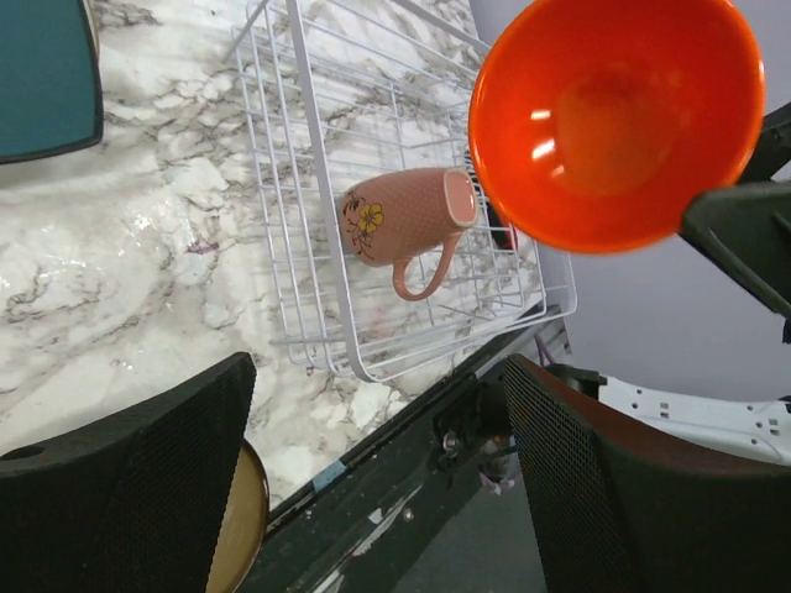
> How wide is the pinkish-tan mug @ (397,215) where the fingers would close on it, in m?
I'd estimate 0.115m.
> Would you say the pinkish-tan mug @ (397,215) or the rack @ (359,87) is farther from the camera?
The rack.
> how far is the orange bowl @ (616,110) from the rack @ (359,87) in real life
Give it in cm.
About 36.9cm, straight-line.
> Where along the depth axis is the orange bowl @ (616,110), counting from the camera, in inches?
Looks like 8.6in.
